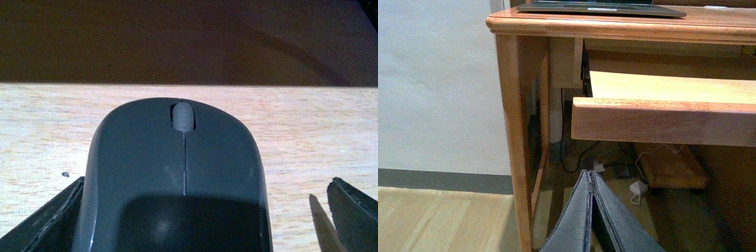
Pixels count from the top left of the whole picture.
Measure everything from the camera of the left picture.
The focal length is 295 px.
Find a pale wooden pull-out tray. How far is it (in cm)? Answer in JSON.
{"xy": [12, 127], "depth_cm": 11.3}
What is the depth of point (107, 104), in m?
0.126
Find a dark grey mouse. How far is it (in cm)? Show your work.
Location: (174, 195)
Edge pixels: (83, 197), (266, 197)
Span in pixels = 266 - 83 = 183 px
Physical span ≈ 5.2 cm
Distance = focal length * physical span / span in pixels = 295 * 5.2 / 183 = 8.4 cm
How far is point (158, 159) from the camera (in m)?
0.085
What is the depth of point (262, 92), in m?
0.144
